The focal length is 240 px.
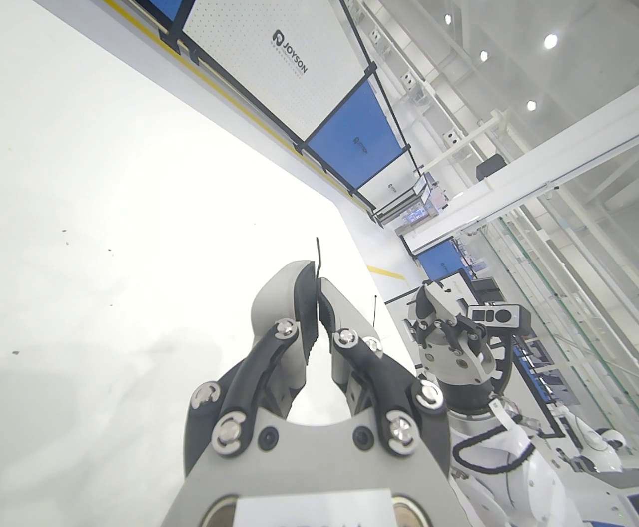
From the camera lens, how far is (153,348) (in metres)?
0.178

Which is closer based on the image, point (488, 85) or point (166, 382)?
point (166, 382)

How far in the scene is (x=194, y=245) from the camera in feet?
0.826

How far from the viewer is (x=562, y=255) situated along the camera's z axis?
3.842 meters

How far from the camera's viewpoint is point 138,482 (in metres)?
0.136

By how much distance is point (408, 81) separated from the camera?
4356 mm

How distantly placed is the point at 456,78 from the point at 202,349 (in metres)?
6.275

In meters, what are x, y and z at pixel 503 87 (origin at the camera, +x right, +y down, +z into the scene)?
(3.138, -3.213, 3.658)

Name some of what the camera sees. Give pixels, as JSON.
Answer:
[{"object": "thin black zip tie", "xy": [318, 251]}]

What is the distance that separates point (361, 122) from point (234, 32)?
132.4 centimetres

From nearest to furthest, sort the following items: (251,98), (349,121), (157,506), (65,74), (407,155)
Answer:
(157,506) → (65,74) → (251,98) → (349,121) → (407,155)

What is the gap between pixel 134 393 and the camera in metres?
0.156

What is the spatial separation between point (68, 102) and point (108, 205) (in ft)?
0.401

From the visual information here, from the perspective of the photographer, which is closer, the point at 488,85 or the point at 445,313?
the point at 445,313

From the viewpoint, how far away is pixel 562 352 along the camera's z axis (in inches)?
144.89

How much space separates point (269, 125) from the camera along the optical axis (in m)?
2.093

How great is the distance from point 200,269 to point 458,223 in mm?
4108

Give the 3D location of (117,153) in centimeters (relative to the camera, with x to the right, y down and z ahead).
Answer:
(-20.5, -12.8, 22.9)
